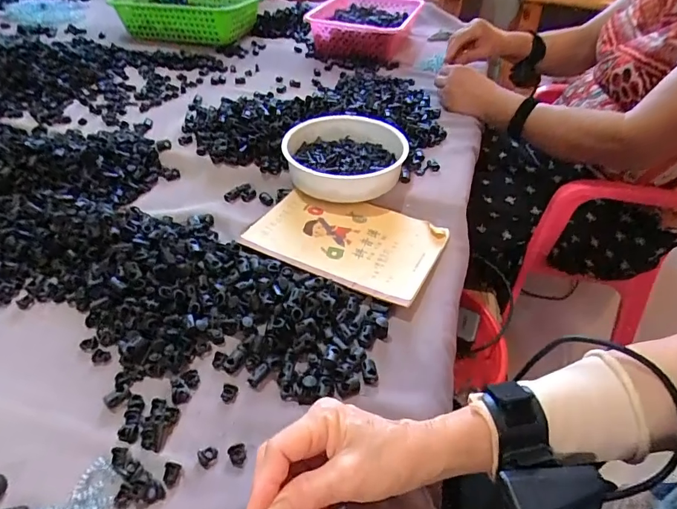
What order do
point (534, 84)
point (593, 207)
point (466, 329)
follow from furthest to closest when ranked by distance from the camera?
1. point (534, 84)
2. point (593, 207)
3. point (466, 329)

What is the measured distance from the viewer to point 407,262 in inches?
19.35

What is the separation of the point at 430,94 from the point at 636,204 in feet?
1.312

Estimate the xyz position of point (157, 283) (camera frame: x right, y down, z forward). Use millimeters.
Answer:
(-177, 28, 441)

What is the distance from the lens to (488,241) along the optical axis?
0.807 meters

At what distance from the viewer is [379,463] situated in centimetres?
27.8

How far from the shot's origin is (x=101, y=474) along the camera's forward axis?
33.0cm

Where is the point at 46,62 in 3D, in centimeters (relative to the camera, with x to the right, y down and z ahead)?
(-51.0, -33.6, 78.1)

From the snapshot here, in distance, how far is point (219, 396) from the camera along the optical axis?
14.93 inches

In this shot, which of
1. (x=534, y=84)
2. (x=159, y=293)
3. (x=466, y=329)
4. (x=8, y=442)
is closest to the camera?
(x=8, y=442)

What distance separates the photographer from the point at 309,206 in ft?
1.838

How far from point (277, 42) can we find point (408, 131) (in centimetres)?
53.8

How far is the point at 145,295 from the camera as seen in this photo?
1.409 feet

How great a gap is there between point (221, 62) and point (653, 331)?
161.6 cm

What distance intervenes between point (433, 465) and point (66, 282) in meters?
0.396

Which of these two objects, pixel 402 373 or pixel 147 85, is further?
pixel 147 85

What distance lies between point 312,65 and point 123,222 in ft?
1.993

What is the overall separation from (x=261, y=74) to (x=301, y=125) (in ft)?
1.103

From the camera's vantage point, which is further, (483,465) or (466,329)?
(466,329)

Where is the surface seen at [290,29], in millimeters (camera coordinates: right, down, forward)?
(-116, -543, 1063)

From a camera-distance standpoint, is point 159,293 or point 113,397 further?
point 159,293

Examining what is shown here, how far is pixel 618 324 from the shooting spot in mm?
953

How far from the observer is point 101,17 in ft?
3.729
